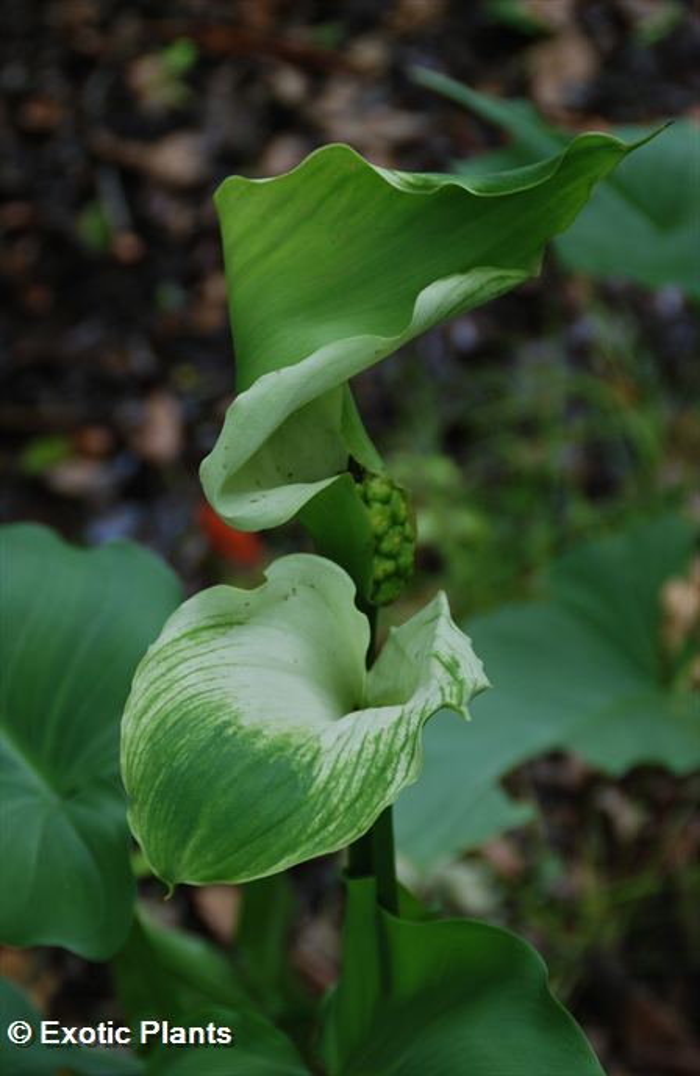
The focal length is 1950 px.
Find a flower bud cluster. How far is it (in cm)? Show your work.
Pixel: (388, 537)
Edge pixels: (385, 474), (392, 601)
Apparent size = √((392 − 385)² + (601 − 474)²) = 127 px
Actual size ≈ 3.9 cm
Depth = focal length × actual size ÷ apparent size = 1950 × 3.9 ÷ 127 = 59.9 cm
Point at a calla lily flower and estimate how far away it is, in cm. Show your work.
Pixel: (282, 723)
Edge pixels: (132, 826), (447, 607)
Apparent size = √((447 − 132)² + (826 − 607)²) = 384 px
Actual size ≈ 10.8 cm
Depth = focal length × actual size ÷ apparent size = 1950 × 10.8 ÷ 384 = 54.8 cm
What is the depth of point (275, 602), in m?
0.585
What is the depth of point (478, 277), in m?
0.557
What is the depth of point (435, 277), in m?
0.557
